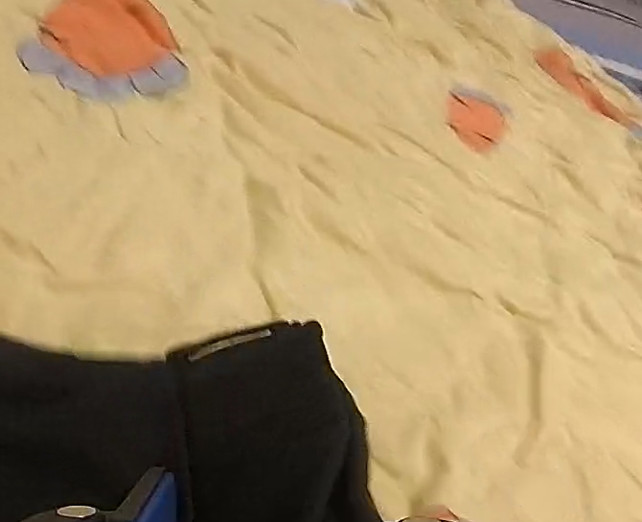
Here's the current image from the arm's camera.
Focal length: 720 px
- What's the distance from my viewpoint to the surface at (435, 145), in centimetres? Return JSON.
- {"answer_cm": 42.5}
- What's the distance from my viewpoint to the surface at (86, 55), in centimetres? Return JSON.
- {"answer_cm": 38.3}
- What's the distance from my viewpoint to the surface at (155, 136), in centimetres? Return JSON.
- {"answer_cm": 33.7}
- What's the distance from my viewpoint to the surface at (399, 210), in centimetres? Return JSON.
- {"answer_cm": 35.2}
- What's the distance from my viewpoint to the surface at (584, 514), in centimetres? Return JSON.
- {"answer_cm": 23.6}
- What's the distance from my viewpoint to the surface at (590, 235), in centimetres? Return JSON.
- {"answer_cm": 40.7}
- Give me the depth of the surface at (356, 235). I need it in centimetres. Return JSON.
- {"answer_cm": 32.4}
